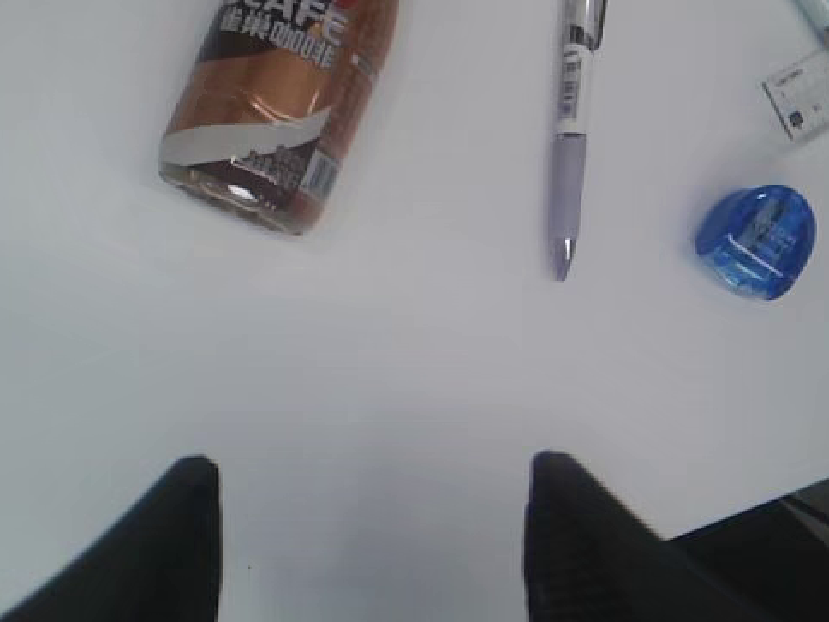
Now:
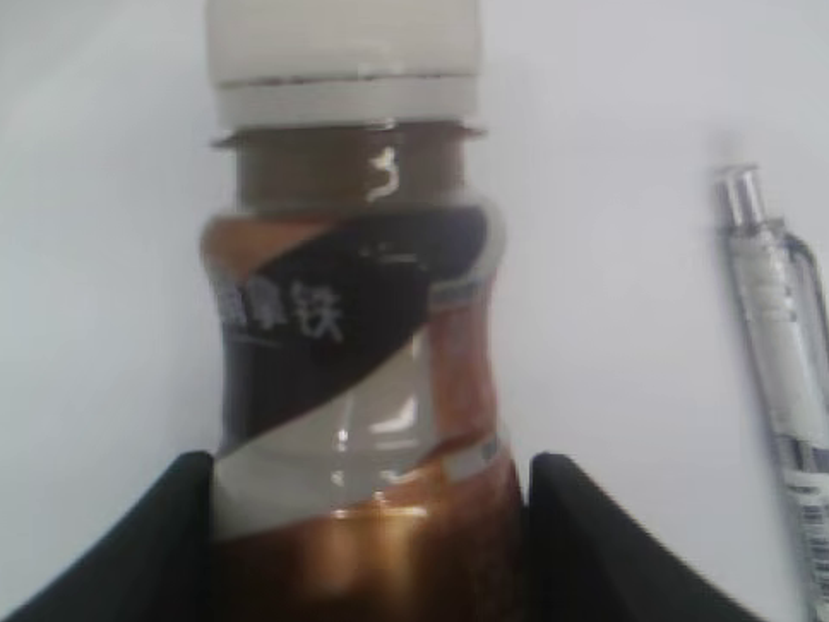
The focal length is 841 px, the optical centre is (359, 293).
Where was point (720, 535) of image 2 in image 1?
[522, 75]
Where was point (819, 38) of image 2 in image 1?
out of view
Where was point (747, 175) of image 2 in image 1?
out of view
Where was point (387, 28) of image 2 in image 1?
out of view
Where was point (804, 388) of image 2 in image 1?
out of view
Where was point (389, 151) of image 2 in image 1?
out of view
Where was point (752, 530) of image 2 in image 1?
[538, 78]
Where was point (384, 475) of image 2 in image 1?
out of view
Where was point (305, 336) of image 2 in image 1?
out of view
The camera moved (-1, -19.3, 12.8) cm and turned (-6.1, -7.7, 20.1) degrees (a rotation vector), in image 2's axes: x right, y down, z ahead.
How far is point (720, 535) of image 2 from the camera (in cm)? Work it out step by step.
Same point in image 1: (522, 75)
Lens distortion: small
With the camera's turn undone = (522, 75) rotated by (6.1, 7.7, -20.1) degrees = (541, -97)
Disparity in y = -97 - 535 = -632 px
Pixels from centre = -97 - 293 = -390 px
Depth = (focal length * move down - pixels from centre * move ahead) / disparity = (841 * (-19.3) - (-390) * 12.8) / (-632) = (-16231.3 - (-4992)) / (-632) = -11239.3 / (-632) = 17.8 cm
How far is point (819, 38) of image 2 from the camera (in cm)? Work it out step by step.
Same point in image 1: out of view, so can't triangulate
Estimated depth ~ 16.7 cm
